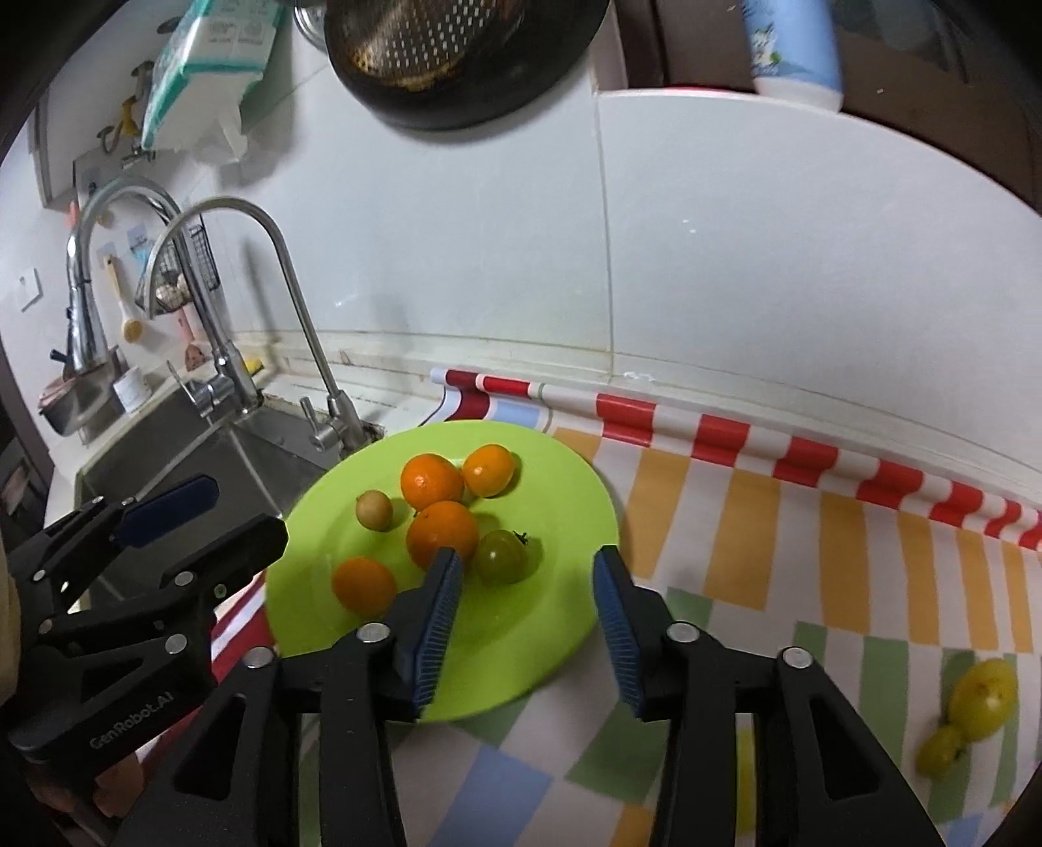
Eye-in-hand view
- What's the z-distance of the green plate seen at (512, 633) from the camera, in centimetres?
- roughly 18.2cm
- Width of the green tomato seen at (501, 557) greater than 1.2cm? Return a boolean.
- true
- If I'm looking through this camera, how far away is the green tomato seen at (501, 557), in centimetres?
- roughly 20.1cm
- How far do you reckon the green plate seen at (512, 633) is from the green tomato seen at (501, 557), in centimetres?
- roughly 4.0cm
